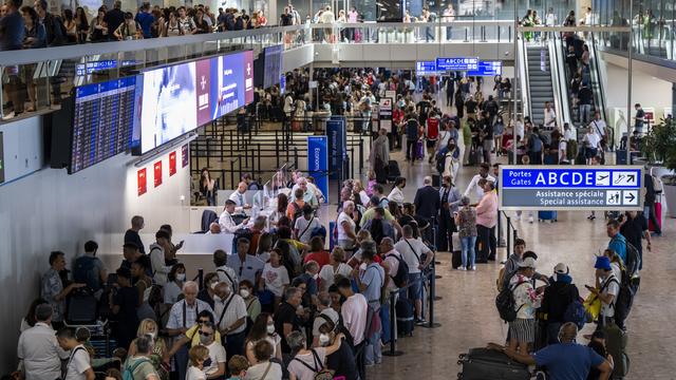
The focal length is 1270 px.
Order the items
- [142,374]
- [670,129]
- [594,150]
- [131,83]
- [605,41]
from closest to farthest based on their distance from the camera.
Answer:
[142,374]
[131,83]
[670,129]
[594,150]
[605,41]

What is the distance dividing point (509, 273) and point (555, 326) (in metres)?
0.82

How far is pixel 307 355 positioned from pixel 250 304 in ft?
6.83

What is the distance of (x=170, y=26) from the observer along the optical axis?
2123 cm

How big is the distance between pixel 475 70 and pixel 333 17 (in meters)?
5.56

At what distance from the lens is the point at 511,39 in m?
43.2

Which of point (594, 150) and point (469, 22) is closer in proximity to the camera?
point (594, 150)

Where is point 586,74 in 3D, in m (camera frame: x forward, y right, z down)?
(36.69, 7.17, -3.34)

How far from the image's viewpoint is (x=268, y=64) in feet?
92.1

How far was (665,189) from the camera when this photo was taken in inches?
954

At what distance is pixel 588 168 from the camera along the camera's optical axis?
586 inches

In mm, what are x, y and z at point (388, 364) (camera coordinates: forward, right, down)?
(14414, 568, 1980)

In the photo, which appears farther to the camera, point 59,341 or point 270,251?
point 270,251

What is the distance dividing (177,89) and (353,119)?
18.8 metres

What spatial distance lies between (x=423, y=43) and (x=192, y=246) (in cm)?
2747

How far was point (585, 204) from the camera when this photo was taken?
49.5 ft

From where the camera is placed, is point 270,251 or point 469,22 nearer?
point 270,251

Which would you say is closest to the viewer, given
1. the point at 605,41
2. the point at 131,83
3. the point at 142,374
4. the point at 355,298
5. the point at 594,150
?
the point at 142,374

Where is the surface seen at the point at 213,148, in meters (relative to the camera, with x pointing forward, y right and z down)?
(32.22, -3.14, -1.06)

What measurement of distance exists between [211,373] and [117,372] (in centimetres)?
118

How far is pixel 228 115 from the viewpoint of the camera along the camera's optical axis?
36.5 m

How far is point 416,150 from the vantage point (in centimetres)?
3322

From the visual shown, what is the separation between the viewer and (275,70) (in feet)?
96.7
